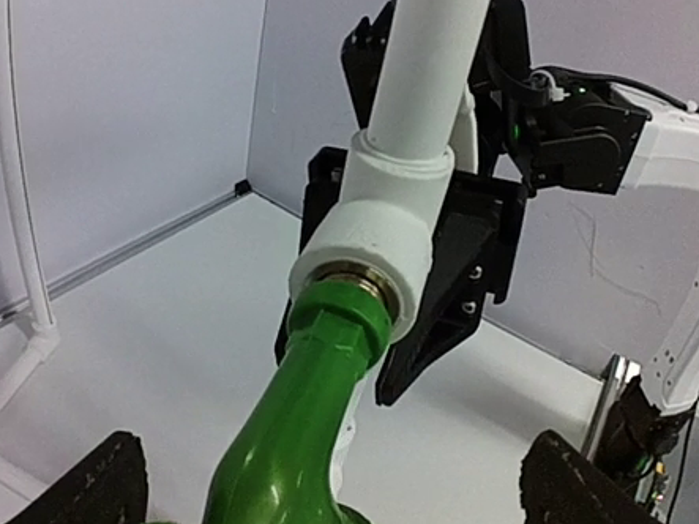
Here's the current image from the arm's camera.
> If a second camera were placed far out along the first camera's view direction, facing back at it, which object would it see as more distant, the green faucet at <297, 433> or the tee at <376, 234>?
the green faucet
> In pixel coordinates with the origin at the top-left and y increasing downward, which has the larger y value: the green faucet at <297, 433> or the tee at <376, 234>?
the green faucet
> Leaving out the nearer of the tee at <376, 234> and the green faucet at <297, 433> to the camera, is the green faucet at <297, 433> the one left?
no
